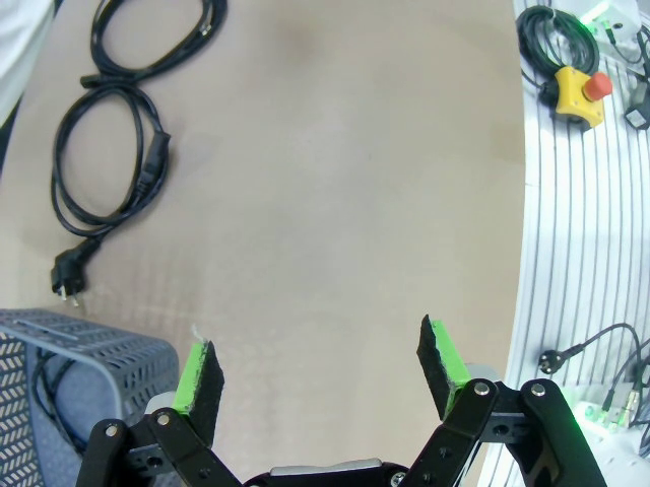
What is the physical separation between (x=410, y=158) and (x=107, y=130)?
1.017 ft

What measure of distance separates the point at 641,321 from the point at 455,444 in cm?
65.7

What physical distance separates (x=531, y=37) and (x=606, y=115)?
0.197 metres

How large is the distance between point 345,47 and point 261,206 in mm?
182

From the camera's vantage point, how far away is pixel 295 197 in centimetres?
32.3

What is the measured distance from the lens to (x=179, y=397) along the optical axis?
0.331 feet

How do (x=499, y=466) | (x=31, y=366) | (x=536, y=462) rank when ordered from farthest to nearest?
(x=499, y=466), (x=31, y=366), (x=536, y=462)

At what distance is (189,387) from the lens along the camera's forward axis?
10.6 cm

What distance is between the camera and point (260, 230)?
0.321 metres

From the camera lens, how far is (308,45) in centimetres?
33.1

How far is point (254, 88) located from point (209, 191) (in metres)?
0.108

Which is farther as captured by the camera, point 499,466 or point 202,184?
point 499,466

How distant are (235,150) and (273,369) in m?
0.202

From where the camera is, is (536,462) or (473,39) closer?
(536,462)

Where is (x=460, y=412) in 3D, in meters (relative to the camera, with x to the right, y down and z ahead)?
(0.035, 0.043, 0.086)

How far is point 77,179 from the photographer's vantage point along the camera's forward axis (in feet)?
1.057

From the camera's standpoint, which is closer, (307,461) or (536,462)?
(536,462)

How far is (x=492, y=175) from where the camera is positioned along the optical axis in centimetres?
32.6

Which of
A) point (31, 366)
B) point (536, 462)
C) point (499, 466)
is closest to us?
point (536, 462)

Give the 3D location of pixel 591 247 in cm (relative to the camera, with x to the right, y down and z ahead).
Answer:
(41.4, -0.3, 47.2)

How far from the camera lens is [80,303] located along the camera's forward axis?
1.035ft

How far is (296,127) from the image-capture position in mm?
326

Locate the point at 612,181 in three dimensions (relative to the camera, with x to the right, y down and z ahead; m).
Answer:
(0.480, -0.114, 0.478)
